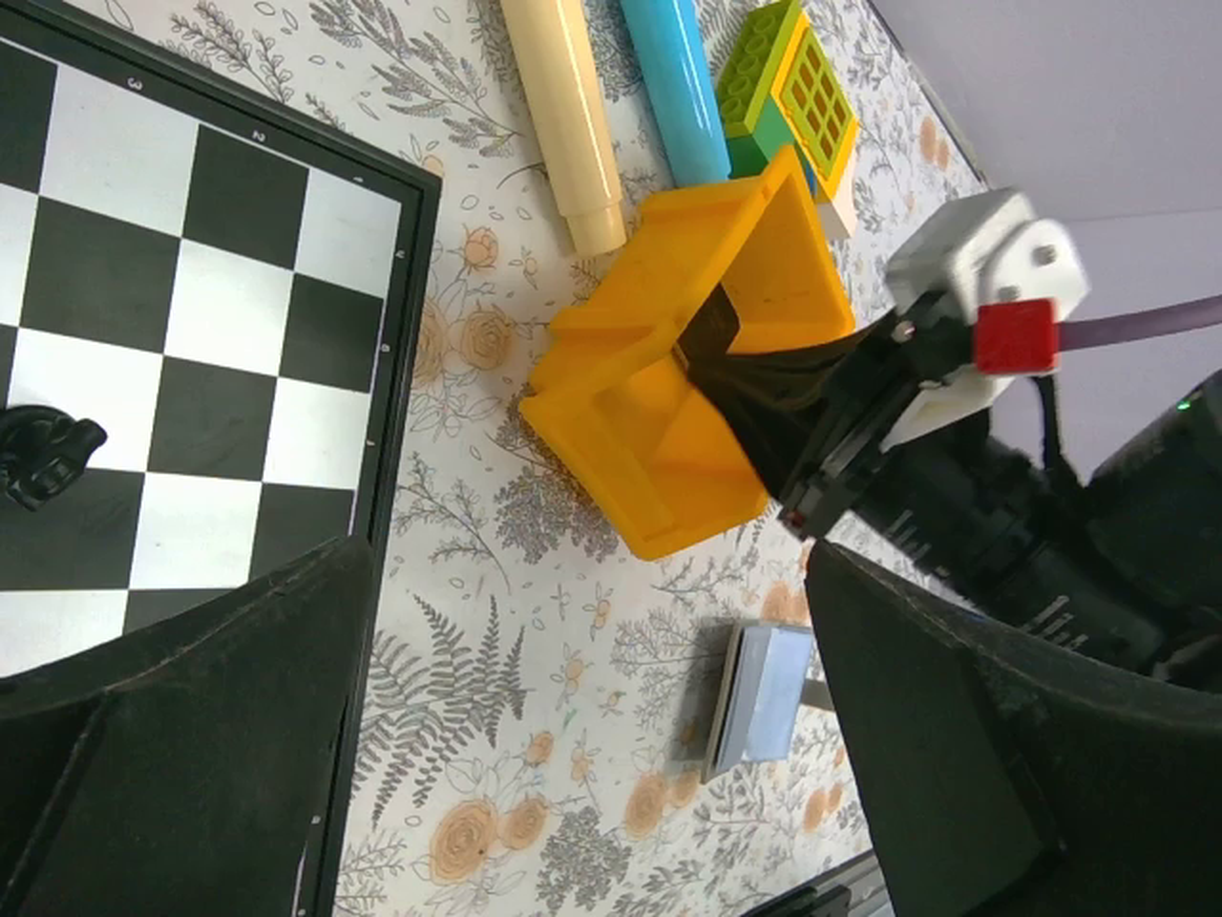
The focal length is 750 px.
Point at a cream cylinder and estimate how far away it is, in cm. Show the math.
Position in the image: (548, 37)
Endpoints: (535, 131), (603, 114)
Span in pixels = √((603 − 535)² + (131 − 114)²) = 70 px
True span ≈ 3.1 cm
Depth = focal length × true span ÷ span in pixels = 750 × 3.1 ÷ 70 = 33.2 cm
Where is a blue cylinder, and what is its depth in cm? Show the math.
Position in the image: (690, 104)
Endpoints: (650, 95), (711, 81)
Span in pixels = √((711 − 650)² + (95 − 81)²) = 63 px
True span ≈ 3.2 cm
Depth = focal length × true span ÷ span in pixels = 750 × 3.2 ÷ 63 = 38.1 cm
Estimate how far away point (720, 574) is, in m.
0.499
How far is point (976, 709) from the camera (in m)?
0.084
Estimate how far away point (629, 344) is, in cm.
31.7
